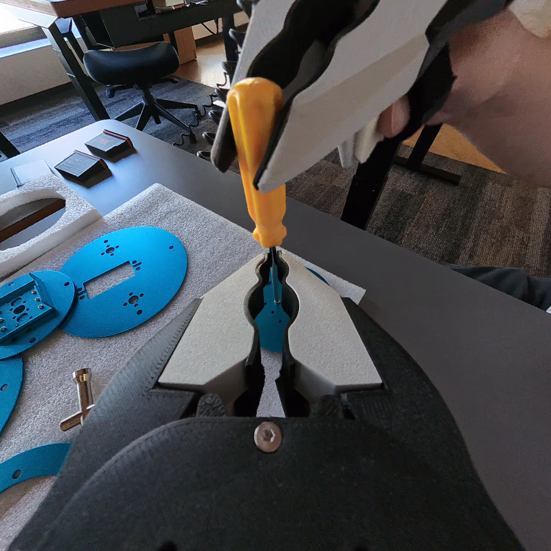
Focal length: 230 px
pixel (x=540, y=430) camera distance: 6 inches
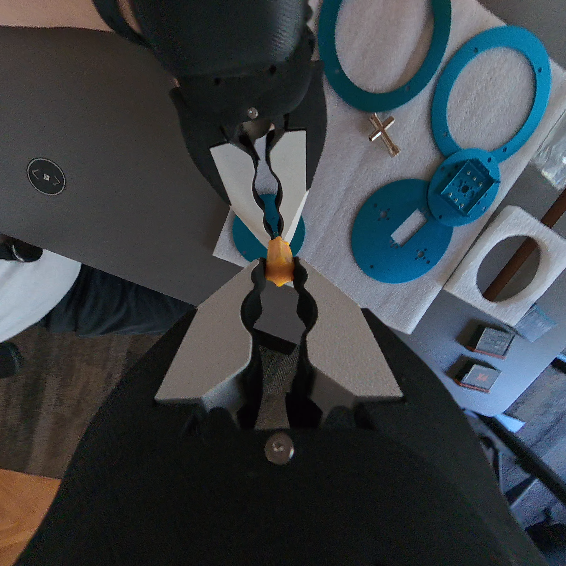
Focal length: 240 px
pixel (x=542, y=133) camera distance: 10 inches
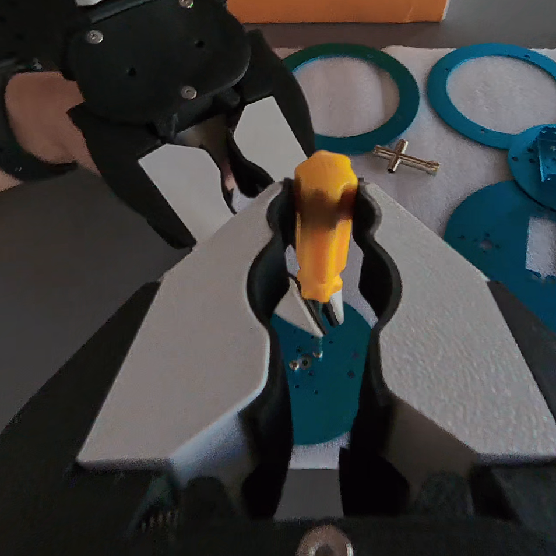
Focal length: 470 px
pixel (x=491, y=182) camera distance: 12 inches
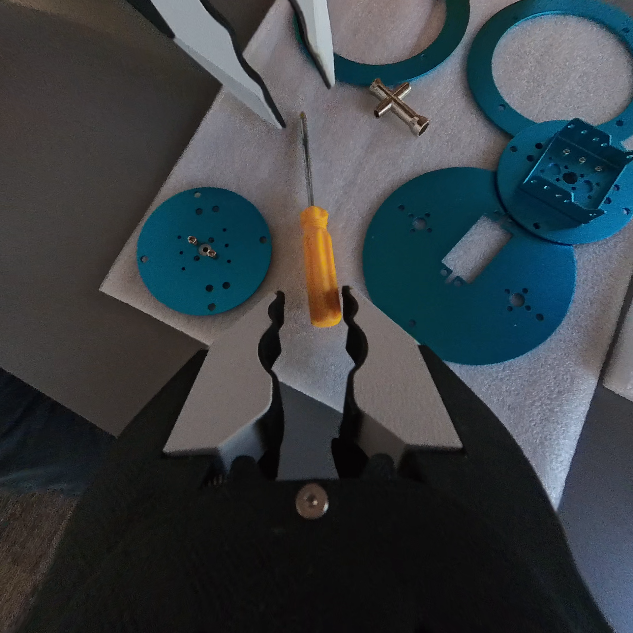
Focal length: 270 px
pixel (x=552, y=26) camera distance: 7 inches
